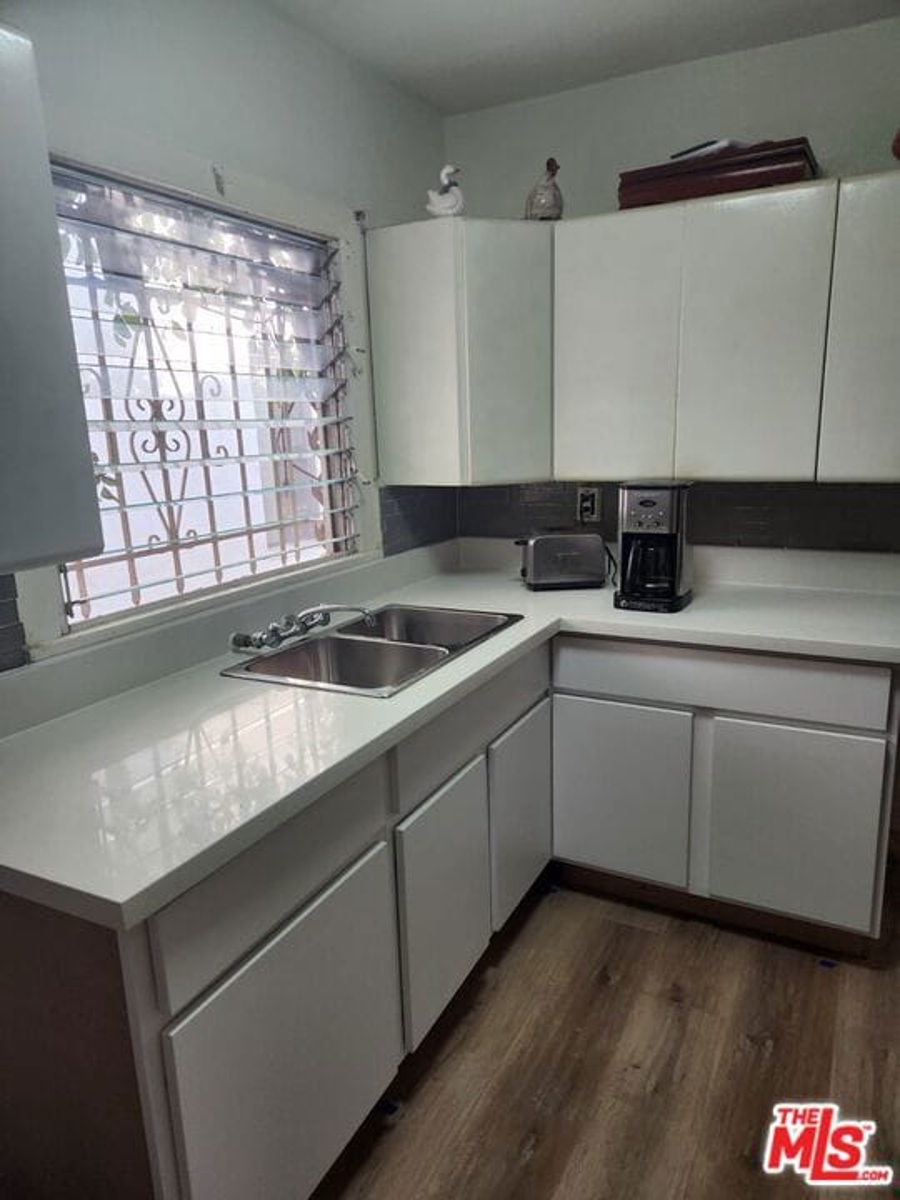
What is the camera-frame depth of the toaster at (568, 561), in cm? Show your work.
Edges: (521, 563), (608, 559)
Actual span parallel to the image plane ≈ 26.6 cm
Span in the image = √((608 - 521)² + (563 - 559)²) = 87 px
Focal length ≈ 760 px
Distance = focal length × actual span / span in the image = 760 × 26.6 / 87 = 232.4 cm
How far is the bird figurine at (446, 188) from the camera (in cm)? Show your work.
Edges: (446, 164), (446, 217)
Actual span parallel to the image plane ≈ 14.6 cm
Span in the image = 217 - 164 = 53 px
Distance = focal length × actual span / span in the image = 760 × 14.6 / 53 = 209.4 cm
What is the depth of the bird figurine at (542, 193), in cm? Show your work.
Edges: (550, 157), (549, 221)
Actual span parallel to the image plane ≈ 18.6 cm
Span in the image = √((550 - 549)² + (221 - 157)²) = 64 px
Distance = focal length × actual span / span in the image = 760 × 18.6 / 64 = 220.9 cm
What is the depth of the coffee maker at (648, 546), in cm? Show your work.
Edges: (652, 482), (652, 612)
Actual span parallel to the image plane ≈ 34.8 cm
Span in the image = 612 - 482 = 130 px
Distance = focal length × actual span / span in the image = 760 × 34.8 / 130 = 203.4 cm
